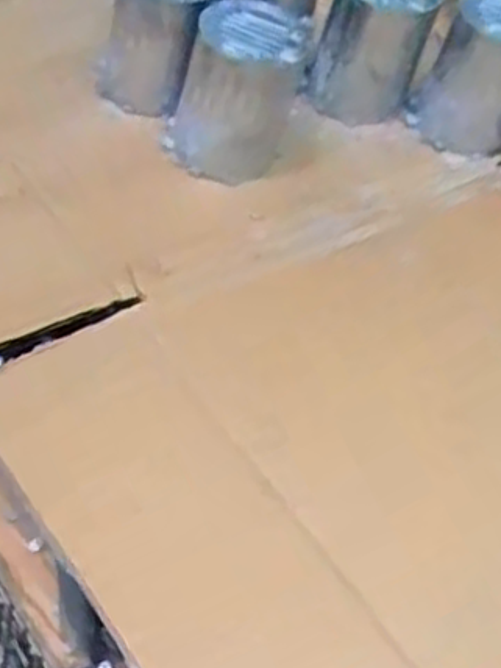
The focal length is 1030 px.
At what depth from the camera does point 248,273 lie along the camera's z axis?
31.01 inches

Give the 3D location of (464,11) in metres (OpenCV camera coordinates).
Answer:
(0.163, -0.249, 0.867)

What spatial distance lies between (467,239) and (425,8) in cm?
18.8

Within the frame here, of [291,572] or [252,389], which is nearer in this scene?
[291,572]

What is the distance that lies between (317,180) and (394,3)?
14.6cm

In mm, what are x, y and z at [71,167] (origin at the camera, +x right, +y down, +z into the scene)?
(-146, -133, 837)

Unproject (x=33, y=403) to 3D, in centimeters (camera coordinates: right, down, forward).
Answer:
(-14.8, 4.7, 69.1)

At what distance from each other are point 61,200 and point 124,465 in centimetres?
24.6

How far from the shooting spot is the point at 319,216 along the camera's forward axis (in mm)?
855

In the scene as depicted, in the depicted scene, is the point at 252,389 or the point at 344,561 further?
the point at 252,389

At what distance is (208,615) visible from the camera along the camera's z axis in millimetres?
616

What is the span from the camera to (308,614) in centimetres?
63.3

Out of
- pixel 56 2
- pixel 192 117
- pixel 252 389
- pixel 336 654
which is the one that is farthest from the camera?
pixel 56 2

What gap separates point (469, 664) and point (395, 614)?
5.1cm

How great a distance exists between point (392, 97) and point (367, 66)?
45 millimetres

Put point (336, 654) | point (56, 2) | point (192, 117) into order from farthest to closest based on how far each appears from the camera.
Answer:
point (56, 2), point (192, 117), point (336, 654)

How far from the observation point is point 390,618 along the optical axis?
2.109 feet

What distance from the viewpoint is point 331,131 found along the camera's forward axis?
3.065 ft

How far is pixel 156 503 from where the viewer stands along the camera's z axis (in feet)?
2.19

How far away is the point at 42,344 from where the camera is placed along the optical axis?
0.73 metres

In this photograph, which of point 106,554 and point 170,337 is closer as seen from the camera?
point 106,554

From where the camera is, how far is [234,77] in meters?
0.80

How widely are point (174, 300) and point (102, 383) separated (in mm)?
93
